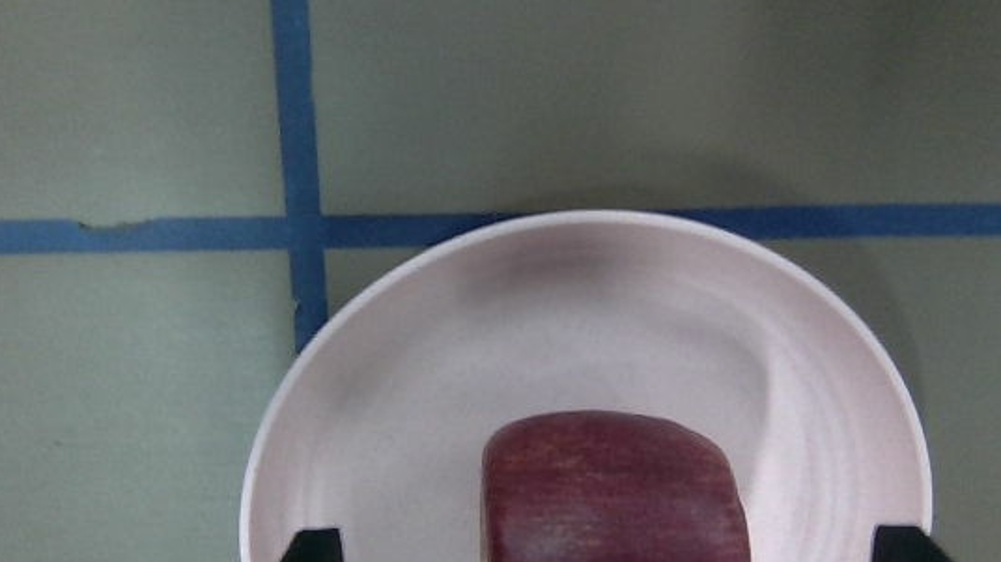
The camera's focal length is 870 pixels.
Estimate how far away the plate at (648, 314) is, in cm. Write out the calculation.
Physical span ~ 19.2 cm
Edge pixels: (243, 501), (930, 501)
Span in the image = 930 - 243 = 687 px
Distance = focal length * physical span / span in the image = 870 * 19.2 / 687 = 24.3 cm
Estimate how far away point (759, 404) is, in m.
0.262
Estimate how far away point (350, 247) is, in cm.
24.8
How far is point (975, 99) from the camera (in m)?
0.245
